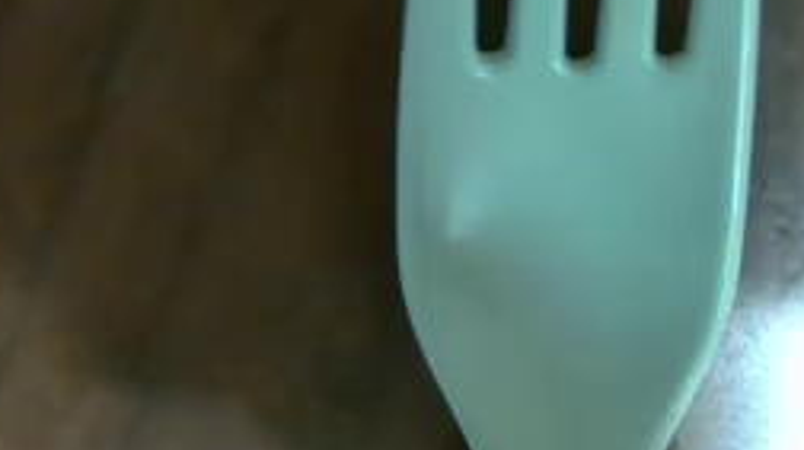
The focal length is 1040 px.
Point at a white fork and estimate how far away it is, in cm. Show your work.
Pixel: (575, 157)
Edges: (401, 225), (739, 247)
Size in pixels = √((739 - 401)² + (247 - 225)²) = 339 px
Physical size ≈ 2.5 cm
Depth = focal length · physical size / size in pixels = 1040 · 2.5 / 339 = 7.7 cm
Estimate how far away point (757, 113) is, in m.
0.08
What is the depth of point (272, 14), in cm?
7.5
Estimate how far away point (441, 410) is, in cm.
8.8
